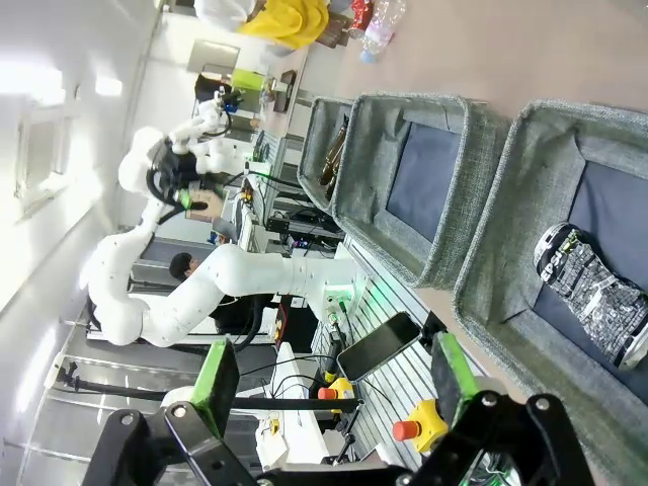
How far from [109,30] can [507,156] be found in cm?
422.5

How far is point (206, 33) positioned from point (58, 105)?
2.856 metres

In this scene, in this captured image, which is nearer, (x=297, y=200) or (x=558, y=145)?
(x=558, y=145)

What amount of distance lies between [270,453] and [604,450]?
1.161m

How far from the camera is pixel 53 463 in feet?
6.651

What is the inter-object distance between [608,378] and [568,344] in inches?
2.16

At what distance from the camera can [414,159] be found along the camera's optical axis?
569mm

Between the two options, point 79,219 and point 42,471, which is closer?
point 42,471

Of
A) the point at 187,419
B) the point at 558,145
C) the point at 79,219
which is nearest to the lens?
the point at 187,419

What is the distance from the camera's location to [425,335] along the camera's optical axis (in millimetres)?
691

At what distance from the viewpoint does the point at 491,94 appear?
0.422 meters

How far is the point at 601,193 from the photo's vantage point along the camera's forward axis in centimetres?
26.1

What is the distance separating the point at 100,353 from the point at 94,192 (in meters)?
1.832

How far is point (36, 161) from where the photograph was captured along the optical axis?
2.201 metres

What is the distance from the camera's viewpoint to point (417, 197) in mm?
554

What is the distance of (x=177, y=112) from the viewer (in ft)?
15.221

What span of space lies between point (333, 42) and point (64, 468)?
3749 mm

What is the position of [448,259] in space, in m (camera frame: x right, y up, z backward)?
(0.134, -0.010, -0.387)

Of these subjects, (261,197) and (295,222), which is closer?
(261,197)

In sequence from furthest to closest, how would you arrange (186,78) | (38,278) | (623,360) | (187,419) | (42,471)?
(186,78)
(38,278)
(42,471)
(623,360)
(187,419)

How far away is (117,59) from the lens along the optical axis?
11.091 ft

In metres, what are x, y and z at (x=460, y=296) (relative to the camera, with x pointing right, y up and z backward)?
(0.130, -0.044, -0.337)

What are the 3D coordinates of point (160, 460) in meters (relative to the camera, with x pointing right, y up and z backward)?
(-0.049, -0.063, -0.090)
